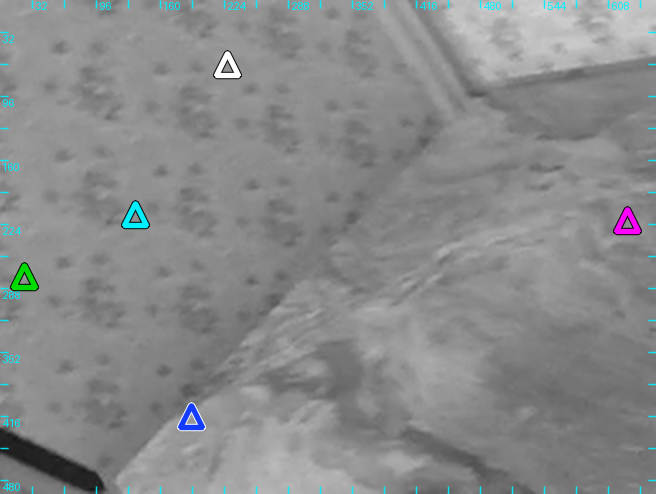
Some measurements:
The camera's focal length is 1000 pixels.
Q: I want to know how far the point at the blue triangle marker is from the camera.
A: Looks like 0.804 m.
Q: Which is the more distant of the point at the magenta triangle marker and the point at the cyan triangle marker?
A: The point at the cyan triangle marker is further away.
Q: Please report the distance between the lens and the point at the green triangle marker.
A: Somewhere near 0.818 m.
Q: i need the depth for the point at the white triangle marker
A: The point at the white triangle marker sits about 0.909 m away.
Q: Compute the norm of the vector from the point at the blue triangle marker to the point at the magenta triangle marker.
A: Around 0.379 m.
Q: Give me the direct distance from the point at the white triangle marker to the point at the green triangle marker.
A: Best guess: 0.259 m.
